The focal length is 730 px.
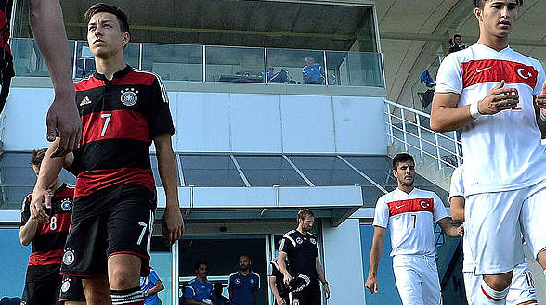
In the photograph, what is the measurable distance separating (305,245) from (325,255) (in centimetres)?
392

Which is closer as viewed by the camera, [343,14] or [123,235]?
[123,235]

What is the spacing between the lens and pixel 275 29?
64.6 ft

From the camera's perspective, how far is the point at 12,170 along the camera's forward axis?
12835 mm

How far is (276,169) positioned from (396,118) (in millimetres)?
3704

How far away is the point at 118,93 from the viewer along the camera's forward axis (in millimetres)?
4250

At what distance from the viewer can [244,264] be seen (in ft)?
39.6

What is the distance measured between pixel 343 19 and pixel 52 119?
17728 mm

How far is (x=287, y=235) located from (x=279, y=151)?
6.67 meters

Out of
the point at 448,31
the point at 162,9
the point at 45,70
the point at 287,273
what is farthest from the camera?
the point at 448,31

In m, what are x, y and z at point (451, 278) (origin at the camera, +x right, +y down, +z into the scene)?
(3.10, 2.21, 13.04)

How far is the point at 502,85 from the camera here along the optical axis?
3.91m

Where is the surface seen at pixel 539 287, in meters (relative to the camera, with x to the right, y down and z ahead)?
(4.10, 2.10, 11.65)

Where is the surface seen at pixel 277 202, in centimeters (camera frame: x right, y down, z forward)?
(5, 79, 1147)

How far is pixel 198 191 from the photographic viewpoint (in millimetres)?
11243

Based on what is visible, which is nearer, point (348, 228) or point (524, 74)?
point (524, 74)

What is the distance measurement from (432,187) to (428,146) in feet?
5.29

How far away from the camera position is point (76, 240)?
4037mm

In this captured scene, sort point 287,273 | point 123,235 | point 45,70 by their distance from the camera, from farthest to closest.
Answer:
1. point 45,70
2. point 287,273
3. point 123,235

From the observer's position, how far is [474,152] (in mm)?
4196

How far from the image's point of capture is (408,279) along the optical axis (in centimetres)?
720

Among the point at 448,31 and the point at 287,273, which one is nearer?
the point at 287,273

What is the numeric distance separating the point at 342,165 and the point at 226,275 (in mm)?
3563
